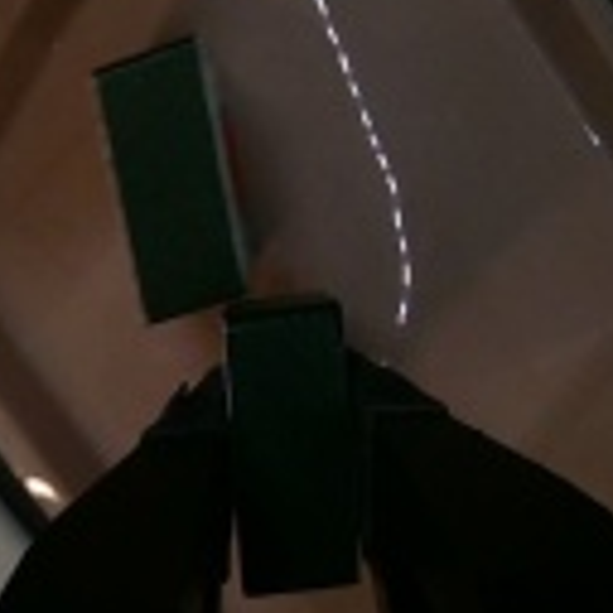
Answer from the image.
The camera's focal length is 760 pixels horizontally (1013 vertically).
- the pink plate seen at (571, 185) distance to camera: 183 mm.
- depth to the spot at pixel (16, 108): 172 mm.
- closer one (the spot at pixel (94, 45), the spot at pixel (195, 562)): The spot at pixel (195, 562).
- range to the spot at pixel (45, 345): 180 mm.
